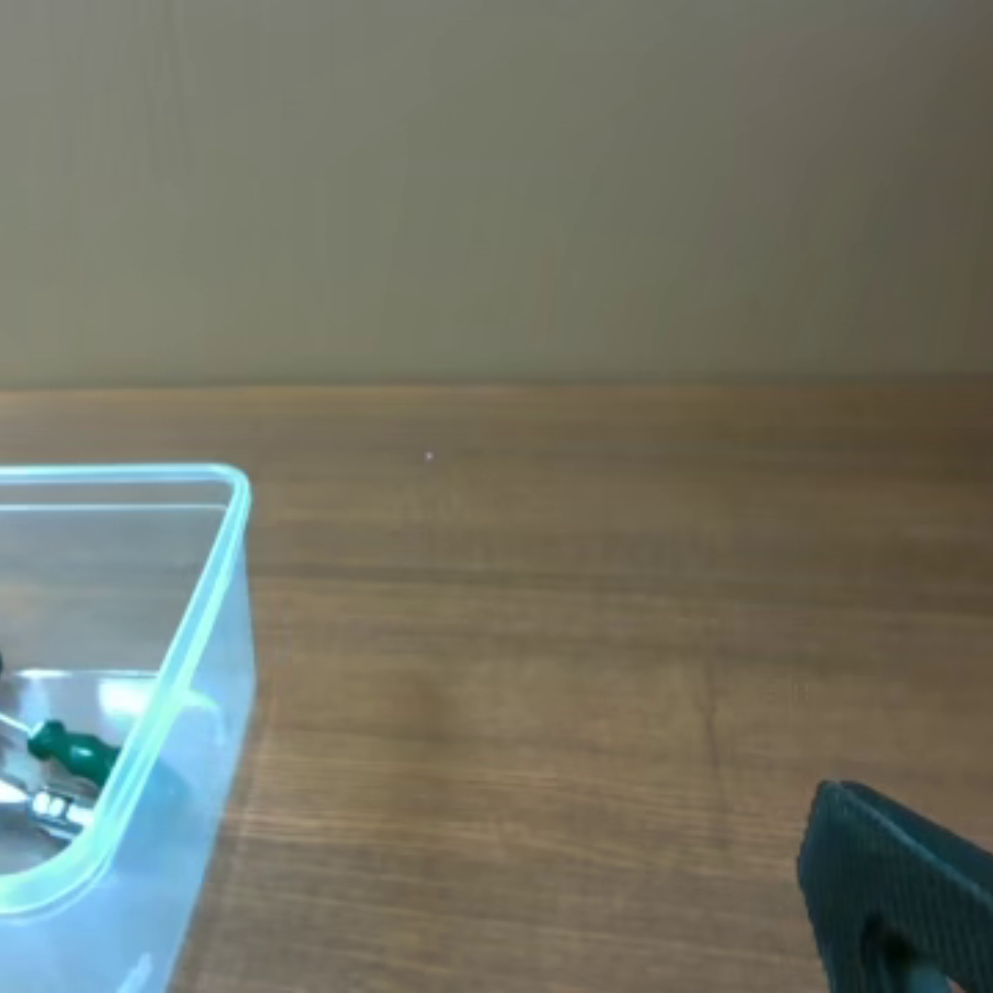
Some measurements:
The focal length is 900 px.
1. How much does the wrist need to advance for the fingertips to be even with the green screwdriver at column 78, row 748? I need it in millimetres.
approx. 185 mm
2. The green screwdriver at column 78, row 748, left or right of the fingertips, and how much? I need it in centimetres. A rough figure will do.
11 cm left
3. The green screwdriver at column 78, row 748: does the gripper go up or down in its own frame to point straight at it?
down
